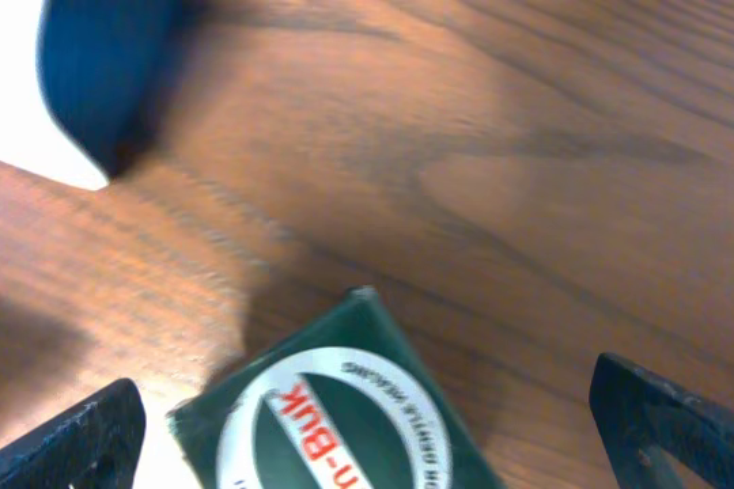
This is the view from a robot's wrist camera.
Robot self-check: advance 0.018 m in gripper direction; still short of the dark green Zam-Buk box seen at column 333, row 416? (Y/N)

N

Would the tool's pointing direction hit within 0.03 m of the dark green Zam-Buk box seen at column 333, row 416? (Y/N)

Y

